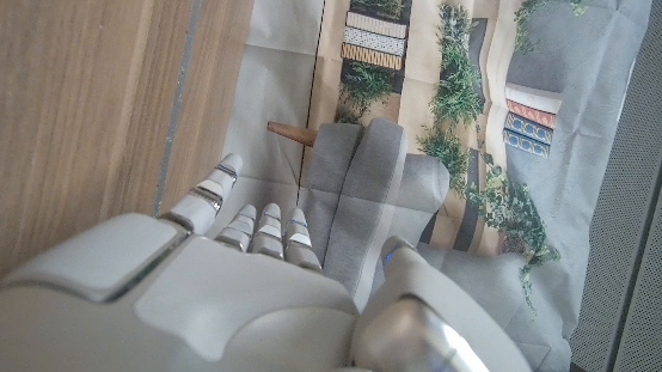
viewer distance to the spot at pixel (476, 10) (cm)	60
viewer distance to the spot at pixel (287, 41) (cm)	51
viewer distance to the spot at pixel (316, 182) (cm)	55
viewer distance to the spot at pixel (520, 20) (cm)	61
viewer distance to the spot at pixel (537, 111) (cm)	63
viewer distance to the spot at pixel (66, 196) (cm)	14
